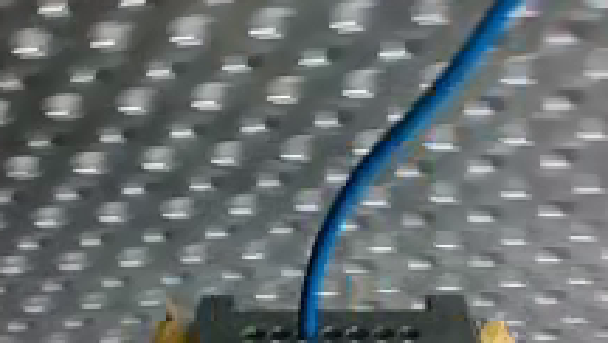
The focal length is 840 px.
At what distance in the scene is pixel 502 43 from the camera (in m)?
0.210

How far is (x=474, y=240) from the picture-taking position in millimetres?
257

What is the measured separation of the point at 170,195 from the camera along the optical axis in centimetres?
25.0

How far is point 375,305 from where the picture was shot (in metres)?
0.279

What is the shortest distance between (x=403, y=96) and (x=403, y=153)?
0.064 ft

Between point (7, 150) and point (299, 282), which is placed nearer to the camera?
point (7, 150)

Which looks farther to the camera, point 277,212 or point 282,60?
point 277,212

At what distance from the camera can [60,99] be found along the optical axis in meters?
0.228

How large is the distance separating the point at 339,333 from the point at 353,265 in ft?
0.491

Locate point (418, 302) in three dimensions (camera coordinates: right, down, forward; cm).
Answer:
(3.8, 4.3, 27.7)

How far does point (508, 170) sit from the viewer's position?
0.779ft

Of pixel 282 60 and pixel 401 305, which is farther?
pixel 401 305

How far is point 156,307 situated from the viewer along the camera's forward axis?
0.285m

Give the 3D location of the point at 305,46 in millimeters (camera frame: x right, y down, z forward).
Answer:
(0, -31, 213)

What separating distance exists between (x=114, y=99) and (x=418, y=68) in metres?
0.080

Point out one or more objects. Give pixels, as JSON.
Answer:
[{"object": "blue cable", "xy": [420, 111]}]

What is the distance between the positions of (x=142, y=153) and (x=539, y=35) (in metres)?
0.111

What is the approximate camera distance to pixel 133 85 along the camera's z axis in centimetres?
22.4
